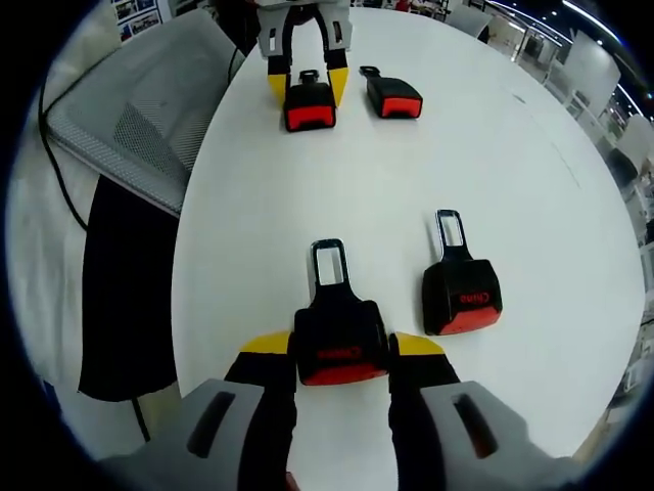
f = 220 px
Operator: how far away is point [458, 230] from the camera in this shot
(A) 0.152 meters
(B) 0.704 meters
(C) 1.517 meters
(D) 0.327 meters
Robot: (A)
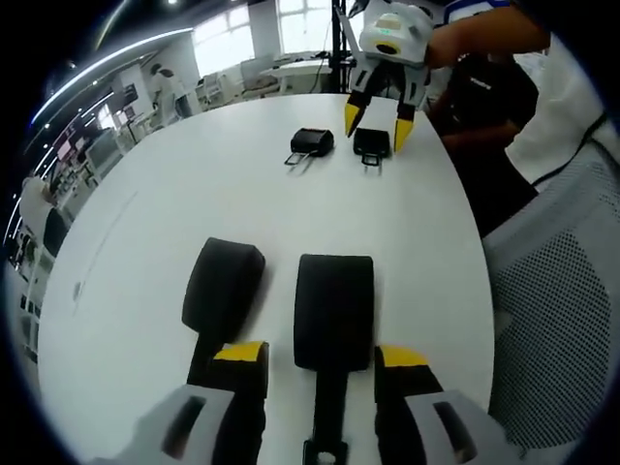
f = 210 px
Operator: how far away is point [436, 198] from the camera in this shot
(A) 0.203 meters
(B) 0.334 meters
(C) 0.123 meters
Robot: (A)
